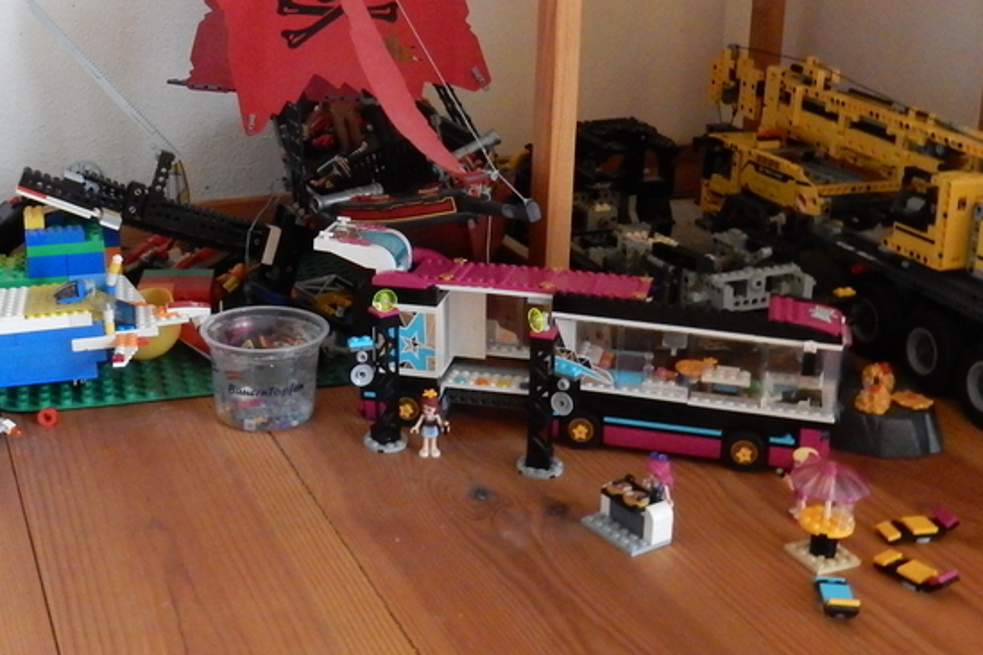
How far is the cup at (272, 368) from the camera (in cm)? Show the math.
Endpoints: (200, 331), (329, 331)
Physical span: about 9.7 cm
Apparent span = 329 - 200 = 129 px
Focal length: about 1320 px
Depth = focal length * physical span / apparent span = 1320 * 9.7 / 129 = 99.3 cm
